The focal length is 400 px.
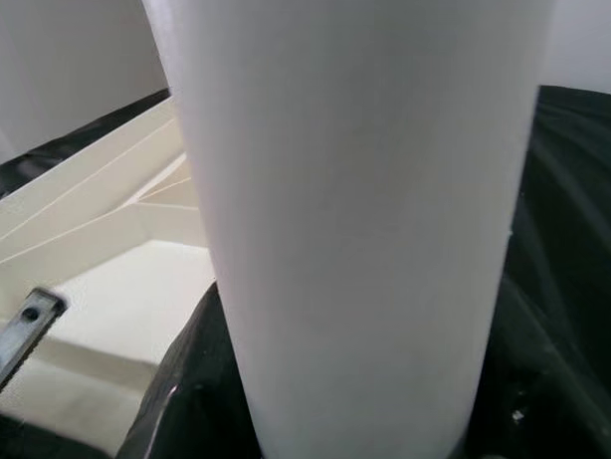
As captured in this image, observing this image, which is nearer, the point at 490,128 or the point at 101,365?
the point at 490,128

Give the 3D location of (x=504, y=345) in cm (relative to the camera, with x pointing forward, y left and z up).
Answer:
(5.9, -3.0, -1.7)

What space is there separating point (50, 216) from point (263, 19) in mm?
386

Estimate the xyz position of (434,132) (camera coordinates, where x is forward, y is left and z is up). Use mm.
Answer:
(45, -15, 11)

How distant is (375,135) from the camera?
44 mm

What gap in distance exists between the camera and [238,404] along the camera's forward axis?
2.40 inches

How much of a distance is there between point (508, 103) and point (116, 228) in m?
0.336

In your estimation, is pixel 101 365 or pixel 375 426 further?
pixel 101 365

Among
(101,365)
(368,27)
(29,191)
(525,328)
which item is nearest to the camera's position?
(368,27)

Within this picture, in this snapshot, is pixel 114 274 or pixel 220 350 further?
pixel 114 274

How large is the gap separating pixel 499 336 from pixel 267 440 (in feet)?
0.127

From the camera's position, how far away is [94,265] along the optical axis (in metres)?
0.320

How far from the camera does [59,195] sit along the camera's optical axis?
376 millimetres

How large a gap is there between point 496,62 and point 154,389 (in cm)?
6.4

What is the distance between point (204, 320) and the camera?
6.8cm

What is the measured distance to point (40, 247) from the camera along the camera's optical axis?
0.310 m

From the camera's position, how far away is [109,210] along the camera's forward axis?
38.6 centimetres

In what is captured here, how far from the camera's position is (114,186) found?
1.318 feet

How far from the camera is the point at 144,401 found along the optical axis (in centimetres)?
6.2

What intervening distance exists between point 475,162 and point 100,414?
0.245 metres

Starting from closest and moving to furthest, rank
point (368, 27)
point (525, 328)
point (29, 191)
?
point (368, 27) → point (525, 328) → point (29, 191)

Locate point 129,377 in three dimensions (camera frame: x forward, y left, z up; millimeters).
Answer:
(241, 105, -89)
